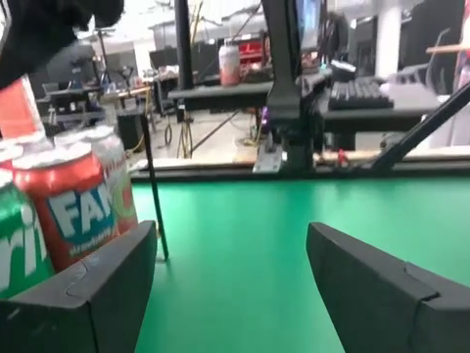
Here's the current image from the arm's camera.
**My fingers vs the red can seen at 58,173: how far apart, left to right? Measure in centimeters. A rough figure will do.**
left 11

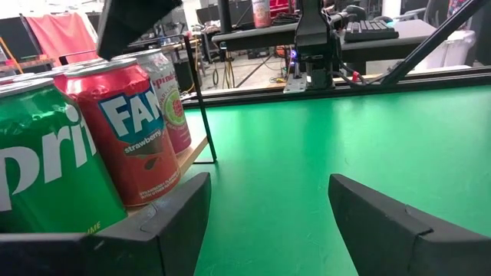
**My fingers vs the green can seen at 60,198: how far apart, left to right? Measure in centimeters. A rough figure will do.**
left 12

